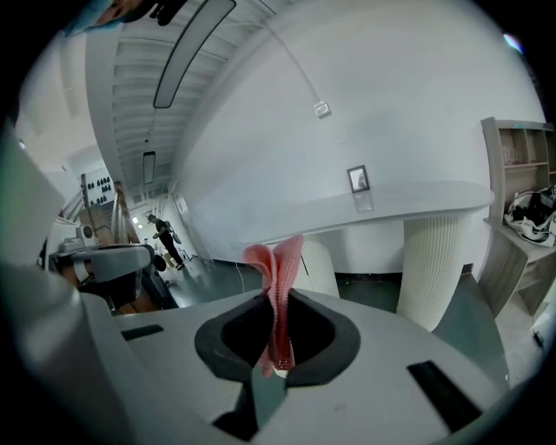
Which is closer: the surface at (252, 179), the surface at (217, 269)?
[A] the surface at (252, 179)
[B] the surface at (217, 269)
[A]
Which is closer: the surface at (265, 188), the surface at (238, 183)?
[A] the surface at (238, 183)
[B] the surface at (265, 188)
[B]
Which is closer: the surface at (173, 209), the surface at (329, 150)?
[A] the surface at (329, 150)
[B] the surface at (173, 209)
[A]
If I'm looking through this camera, how far away is the surface at (246, 115)?
[A] 0.53 metres
[B] 0.99 metres
[B]
Kindly provide the distance between the surface at (252, 179) and the surface at (265, 188).
[A] 0.68 metres
[B] 0.28 metres
[C] 0.18 metres
[D] 0.44 metres
[C]
Tell me the distance between the surface at (217, 269) and the surface at (246, 115).
[A] 8.05 metres
[B] 4.42 metres
[C] 2.43 metres
[D] 1.33 metres
[C]
